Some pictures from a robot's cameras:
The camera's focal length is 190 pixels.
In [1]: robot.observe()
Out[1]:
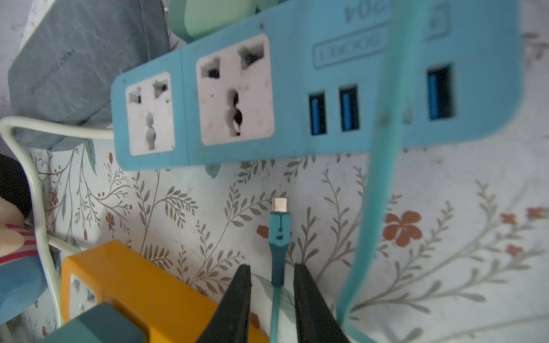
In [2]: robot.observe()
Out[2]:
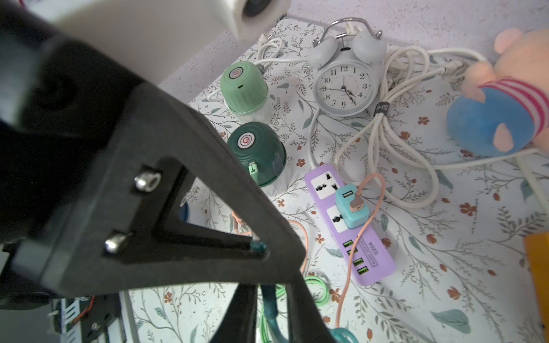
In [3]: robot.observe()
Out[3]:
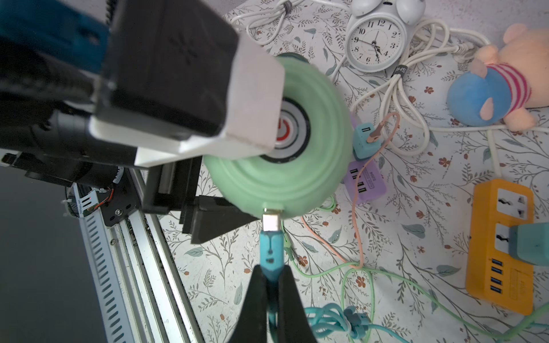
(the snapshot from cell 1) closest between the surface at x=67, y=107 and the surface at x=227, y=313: the surface at x=227, y=313
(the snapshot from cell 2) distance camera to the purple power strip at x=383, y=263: 0.227m
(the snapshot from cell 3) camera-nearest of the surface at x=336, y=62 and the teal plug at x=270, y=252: the teal plug at x=270, y=252
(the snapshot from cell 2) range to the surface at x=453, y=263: 0.231m
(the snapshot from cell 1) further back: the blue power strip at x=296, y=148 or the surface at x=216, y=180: the surface at x=216, y=180
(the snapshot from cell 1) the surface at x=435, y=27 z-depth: 0.049m
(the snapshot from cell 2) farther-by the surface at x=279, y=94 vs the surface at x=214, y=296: 0.159m
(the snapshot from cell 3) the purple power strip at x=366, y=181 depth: 0.306m
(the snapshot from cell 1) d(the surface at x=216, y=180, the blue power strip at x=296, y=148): 0.068m
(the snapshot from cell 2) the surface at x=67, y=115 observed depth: 0.041m
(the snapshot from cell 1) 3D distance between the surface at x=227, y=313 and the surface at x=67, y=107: 0.166m
